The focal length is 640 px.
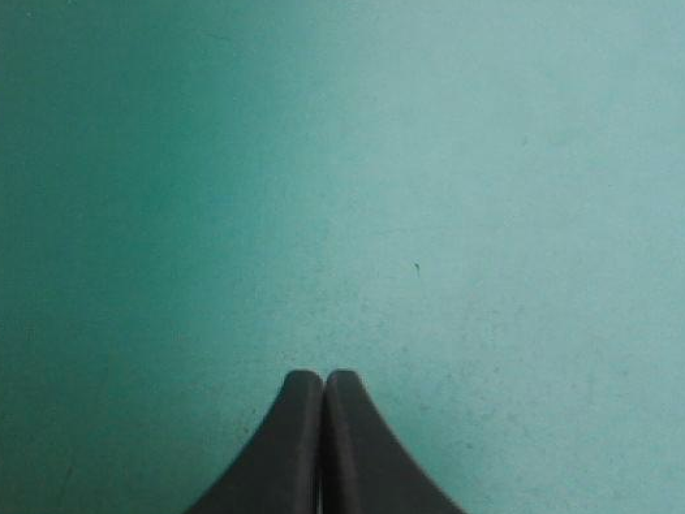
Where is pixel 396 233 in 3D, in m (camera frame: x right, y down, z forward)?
(0.028, -0.012, 0.331)

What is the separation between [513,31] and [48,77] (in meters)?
0.265

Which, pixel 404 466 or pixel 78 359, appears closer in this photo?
pixel 404 466

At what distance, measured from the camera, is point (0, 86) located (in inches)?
14.57

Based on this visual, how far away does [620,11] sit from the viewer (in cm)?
35.3

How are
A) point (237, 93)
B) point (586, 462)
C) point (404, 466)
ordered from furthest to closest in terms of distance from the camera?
point (237, 93)
point (586, 462)
point (404, 466)

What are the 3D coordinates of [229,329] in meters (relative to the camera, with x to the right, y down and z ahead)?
(-0.057, 0.037, 0.326)

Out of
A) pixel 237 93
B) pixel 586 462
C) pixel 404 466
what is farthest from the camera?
pixel 237 93

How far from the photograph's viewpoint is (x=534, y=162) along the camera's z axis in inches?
13.19

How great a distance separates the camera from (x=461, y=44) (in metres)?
0.355

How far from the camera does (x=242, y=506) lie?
0.246 feet

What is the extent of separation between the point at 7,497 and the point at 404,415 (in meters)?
0.199

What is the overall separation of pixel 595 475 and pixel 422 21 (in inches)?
9.74

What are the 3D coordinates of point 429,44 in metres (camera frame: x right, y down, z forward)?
(0.047, -0.117, 0.356)

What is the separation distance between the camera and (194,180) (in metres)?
0.348

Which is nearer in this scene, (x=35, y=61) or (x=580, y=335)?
(x=580, y=335)

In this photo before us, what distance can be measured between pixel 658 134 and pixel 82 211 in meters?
0.304

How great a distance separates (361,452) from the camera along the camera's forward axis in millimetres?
89

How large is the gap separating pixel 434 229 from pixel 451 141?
0.163 feet

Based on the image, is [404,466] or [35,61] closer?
[404,466]

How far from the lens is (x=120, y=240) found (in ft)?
1.123

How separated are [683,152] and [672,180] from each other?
16 mm

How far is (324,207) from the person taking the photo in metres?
0.338
